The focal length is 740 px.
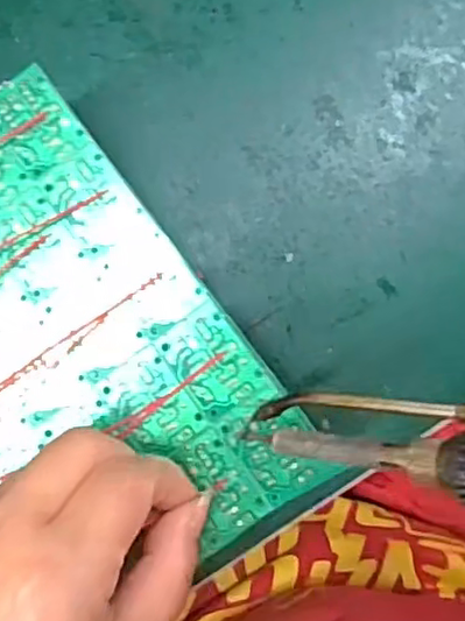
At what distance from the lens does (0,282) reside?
0.26 metres

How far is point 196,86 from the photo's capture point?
31.7cm

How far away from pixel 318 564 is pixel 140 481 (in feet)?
0.52

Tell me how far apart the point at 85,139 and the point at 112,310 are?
0.06 metres

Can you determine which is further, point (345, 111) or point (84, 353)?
point (345, 111)

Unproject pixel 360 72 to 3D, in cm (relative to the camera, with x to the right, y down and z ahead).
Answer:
(5.4, -10.1, 31.7)

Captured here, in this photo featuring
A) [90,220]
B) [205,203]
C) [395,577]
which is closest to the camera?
[90,220]

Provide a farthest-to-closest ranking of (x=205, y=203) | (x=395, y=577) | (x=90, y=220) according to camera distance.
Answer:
1. (x=395, y=577)
2. (x=205, y=203)
3. (x=90, y=220)

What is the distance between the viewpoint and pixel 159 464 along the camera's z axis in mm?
235

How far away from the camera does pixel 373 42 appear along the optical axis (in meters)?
0.32

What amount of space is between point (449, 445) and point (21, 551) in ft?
0.38

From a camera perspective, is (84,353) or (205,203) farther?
(205,203)

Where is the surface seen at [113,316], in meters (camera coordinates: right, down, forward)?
(-0.042, 0.002, 0.261)

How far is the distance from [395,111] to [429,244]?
0.06 metres

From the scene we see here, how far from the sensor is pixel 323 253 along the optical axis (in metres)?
0.32

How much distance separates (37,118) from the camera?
0.26 meters

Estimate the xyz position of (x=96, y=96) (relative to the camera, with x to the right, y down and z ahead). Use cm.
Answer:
(-6.0, -9.4, 31.6)

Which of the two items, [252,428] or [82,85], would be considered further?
[82,85]

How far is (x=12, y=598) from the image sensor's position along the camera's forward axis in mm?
189

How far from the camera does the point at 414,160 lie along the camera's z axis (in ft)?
1.04

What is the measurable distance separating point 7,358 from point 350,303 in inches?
5.60

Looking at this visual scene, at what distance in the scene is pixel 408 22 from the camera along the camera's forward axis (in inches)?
12.51

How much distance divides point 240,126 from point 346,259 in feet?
0.24
